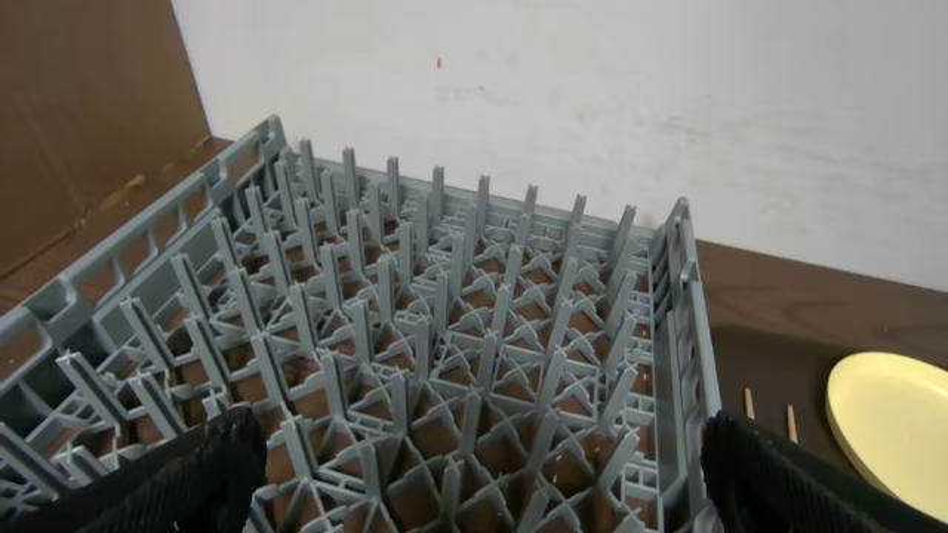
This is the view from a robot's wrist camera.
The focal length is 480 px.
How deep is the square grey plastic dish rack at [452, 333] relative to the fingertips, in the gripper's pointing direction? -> 0.309 m forward.
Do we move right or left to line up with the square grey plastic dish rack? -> That's left.
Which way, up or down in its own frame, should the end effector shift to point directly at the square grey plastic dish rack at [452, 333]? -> Go down.
